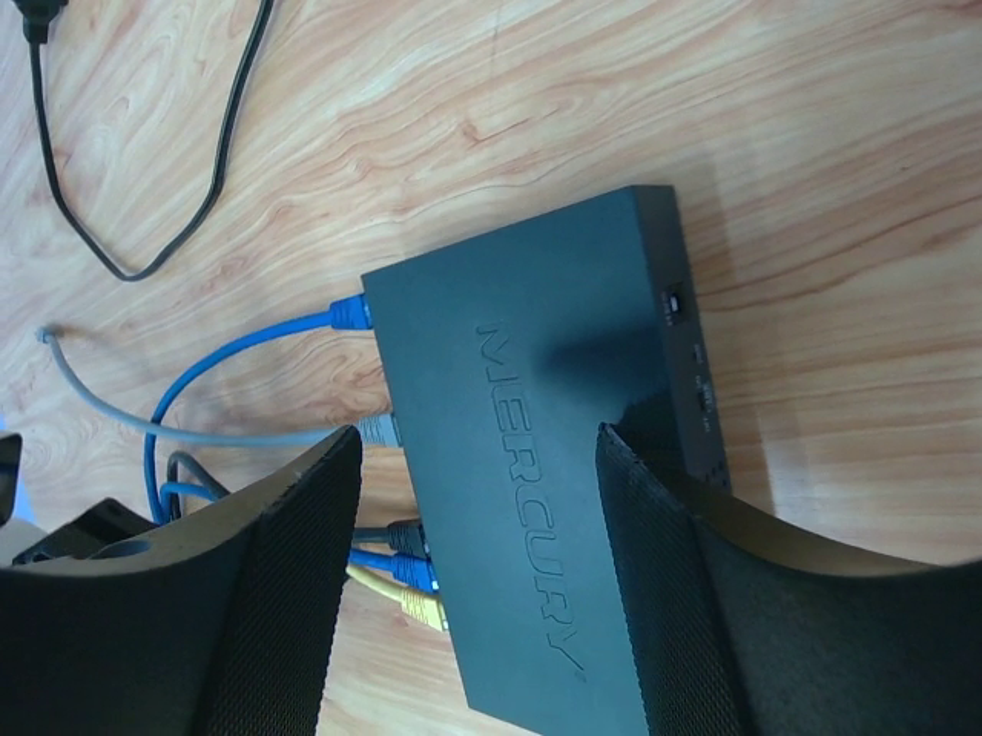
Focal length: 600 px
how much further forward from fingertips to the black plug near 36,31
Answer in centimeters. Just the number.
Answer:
30
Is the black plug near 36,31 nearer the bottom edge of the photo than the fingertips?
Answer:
no
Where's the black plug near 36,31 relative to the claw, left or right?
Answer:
left
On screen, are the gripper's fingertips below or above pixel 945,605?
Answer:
above
